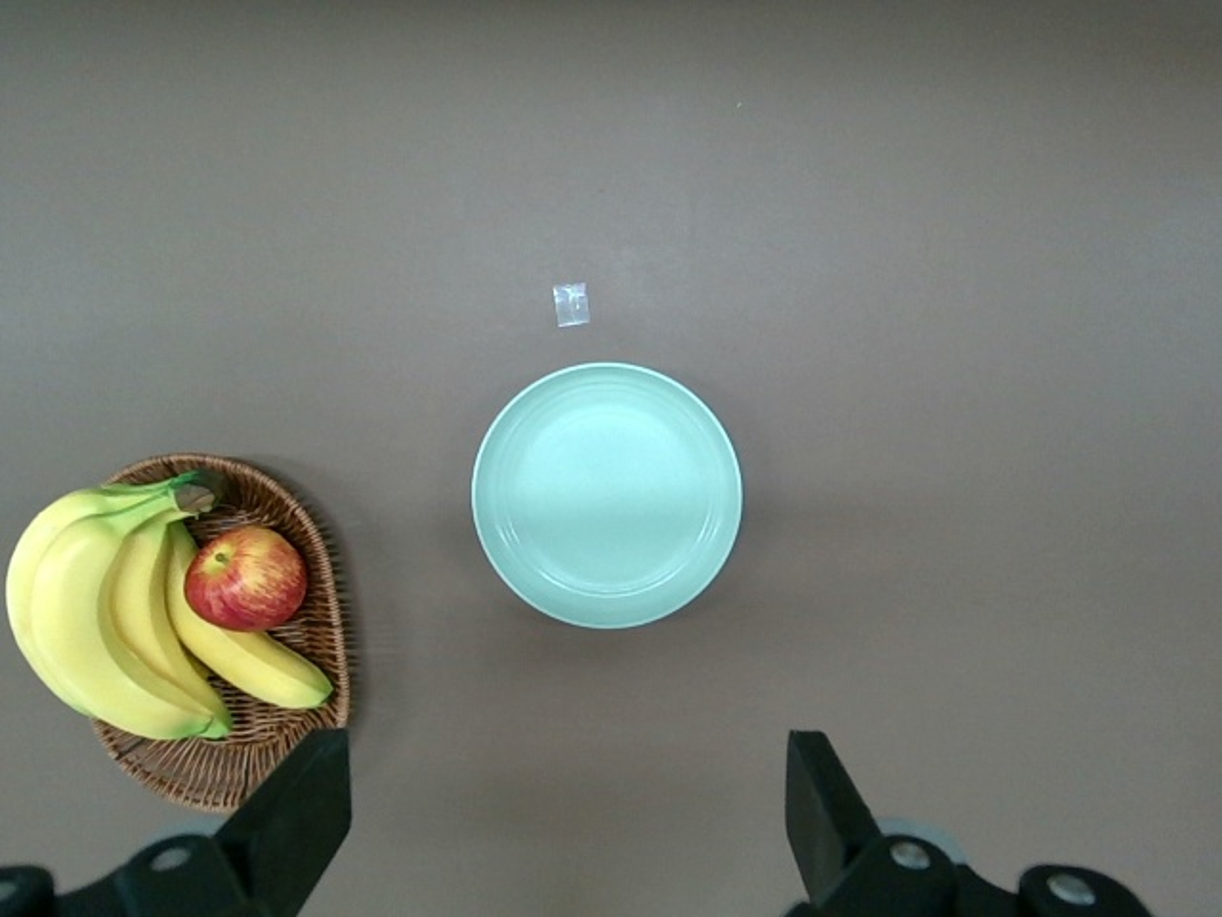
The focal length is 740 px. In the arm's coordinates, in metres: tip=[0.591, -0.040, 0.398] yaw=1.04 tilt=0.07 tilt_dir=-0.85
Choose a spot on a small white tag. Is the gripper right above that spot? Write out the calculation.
Small white tag: at (569, 304)
Spot straight below the gripper: (615, 468)
Offset right in the image ≈ -0.032 m
Offset up in the image ≈ 0.122 m
Image right, in the arm's axes = (cos(yaw), sin(yaw)) = (cos(1.04), sin(1.04)) = (0.506, 0.862)
Image up, in the arm's axes = (-sin(yaw), cos(yaw)) = (-0.862, 0.506)
Move = offset right × image right + offset up × image up = -0.032 × (0.506, 0.862) + 0.122 × (-0.862, 0.506) = (-0.121, 0.034) m
Target = tip + move = (0.591, -0.040) + (-0.121, 0.034) = (0.470, -0.006) m
Length of the move = √((-0.121)² + 0.034²) = 0.126 m
Lined up (within 0.02 m)? 0.126 ≥ 0.02, so no
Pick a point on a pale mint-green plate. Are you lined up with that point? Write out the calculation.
Pale mint-green plate: at (608, 495)
Spot straight below the gripper: (615, 468)
Offset right in the image ≈ -0.006 m
Offset up in the image ≈ -0.021 m
Image right, in the arm's axes = (cos(yaw), sin(yaw)) = (cos(1.04), sin(1.04)) = (0.506, 0.862)
Image up, in the arm's axes = (-sin(yaw), cos(yaw)) = (-0.862, 0.506)
Move = offset right × image right + offset up × image up = -0.006 × (0.506, 0.862) + (-0.021) × (-0.862, 0.506) = (0.015, -0.016) m
Target = tip + move = (0.591, -0.040) + (0.015, -0.016) = (0.606, -0.056) m
Length of the move = √(0.015² + (-0.016)²) = 0.022 m
Lined up (within 0.02 m)? 0.022 ≥ 0.02, so no
